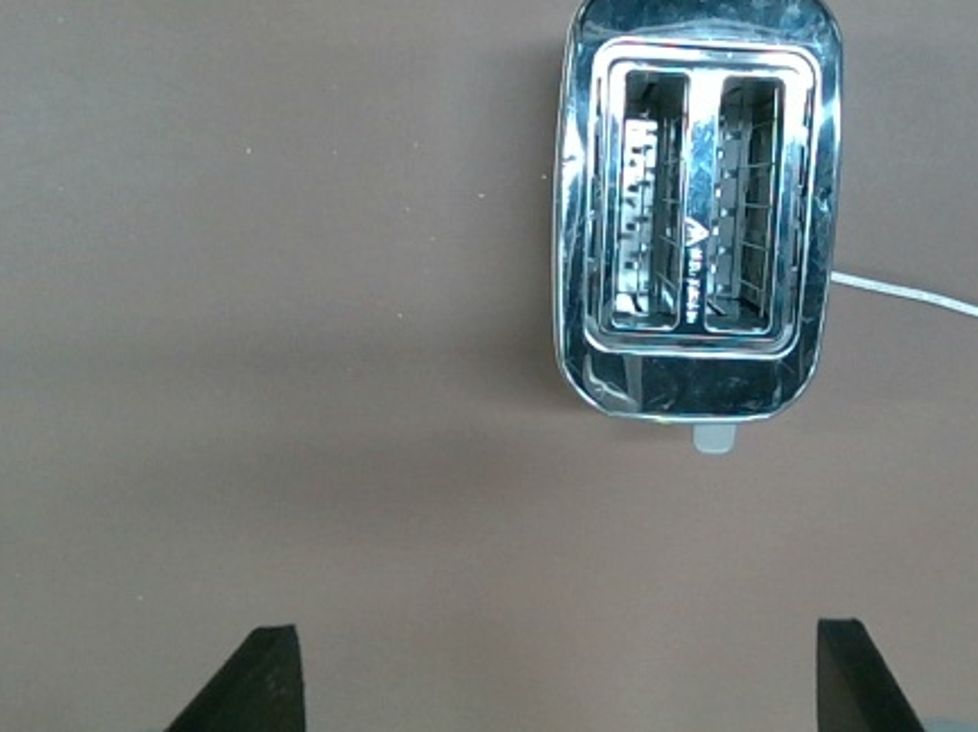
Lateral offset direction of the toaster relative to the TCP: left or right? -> It's right for the toaster.
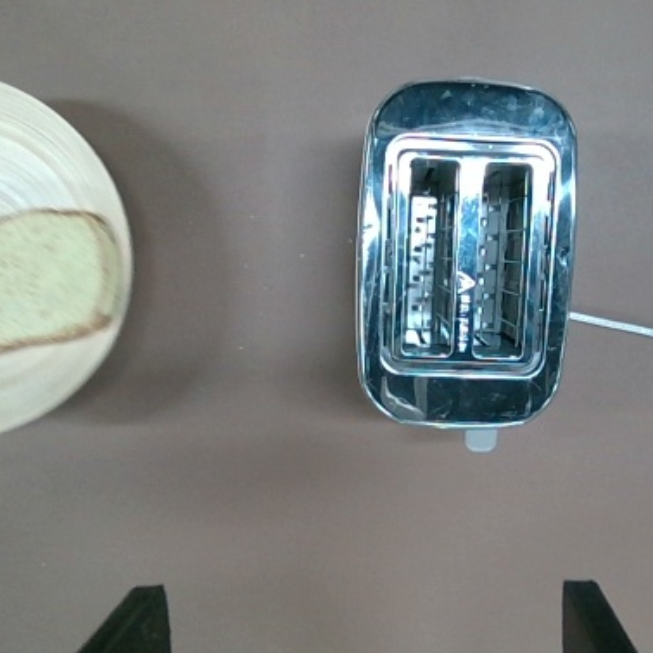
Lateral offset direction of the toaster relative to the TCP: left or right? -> It's right for the toaster.
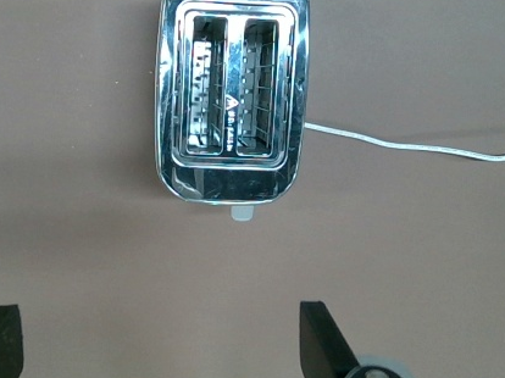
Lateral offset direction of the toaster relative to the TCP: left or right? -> It's right for the toaster.
